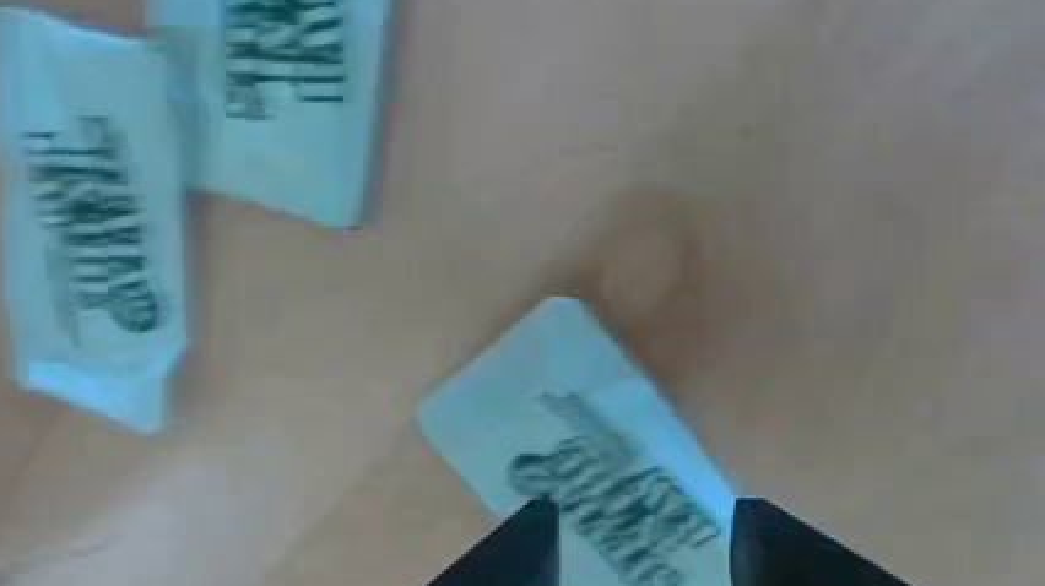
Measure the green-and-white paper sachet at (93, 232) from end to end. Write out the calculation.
Physical span ≈ 6.2 cm
Endpoints: (68, 26), (116, 420)
Apparent span = √((116 - 68)² + (420 - 26)²) = 397 px
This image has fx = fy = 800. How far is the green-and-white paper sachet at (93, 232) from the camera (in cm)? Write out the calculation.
Depth = focal length × physical span / apparent span = 800 × 6.2 / 397 = 12.5 cm
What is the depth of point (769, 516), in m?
0.099
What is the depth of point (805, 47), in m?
0.098
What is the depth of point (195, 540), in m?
0.145
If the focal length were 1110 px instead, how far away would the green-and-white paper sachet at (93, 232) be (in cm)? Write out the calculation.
Depth = focal length × physical span / apparent span = 1110 × 6.2 / 397 = 17.3 cm
